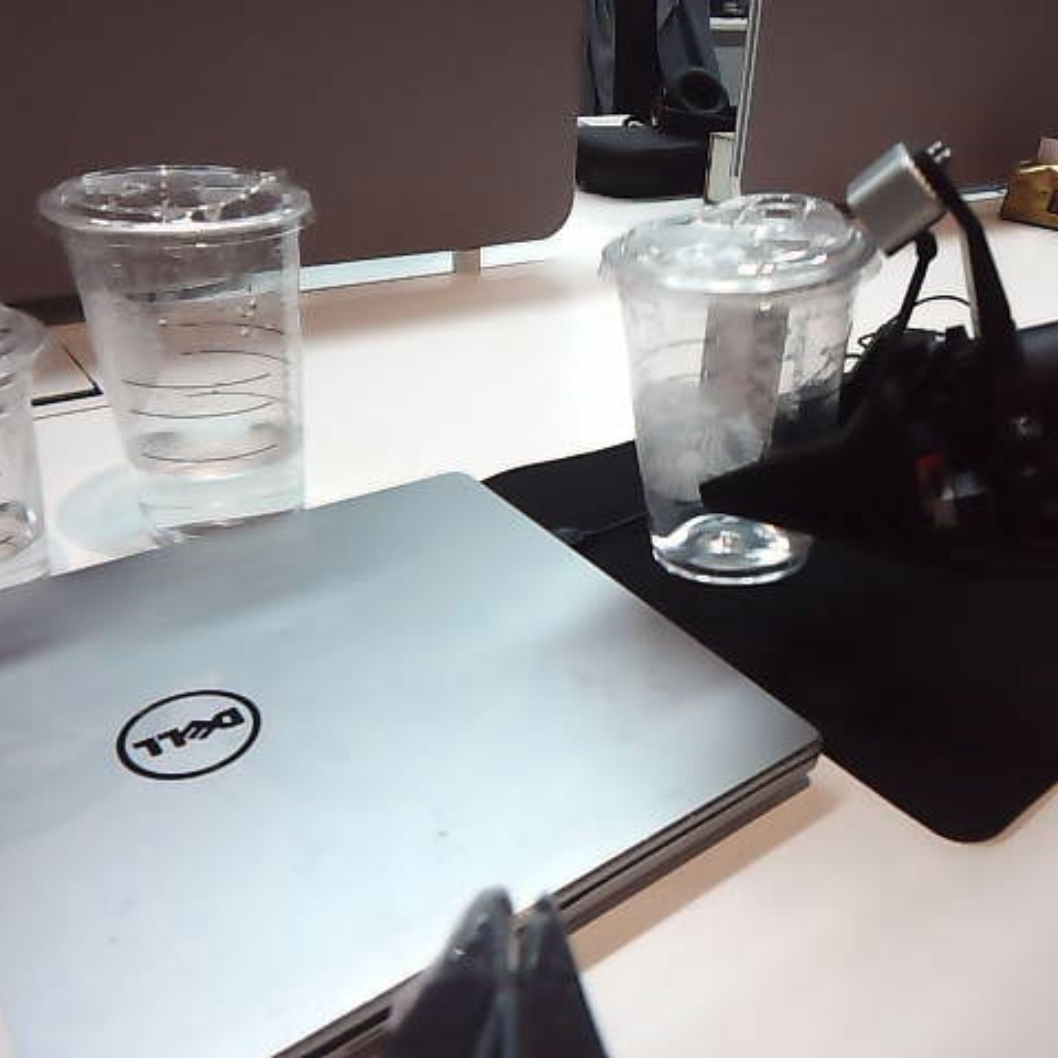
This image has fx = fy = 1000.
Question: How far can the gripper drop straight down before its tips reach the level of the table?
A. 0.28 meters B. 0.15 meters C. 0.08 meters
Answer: B.

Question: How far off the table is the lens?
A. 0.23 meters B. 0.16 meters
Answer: A.

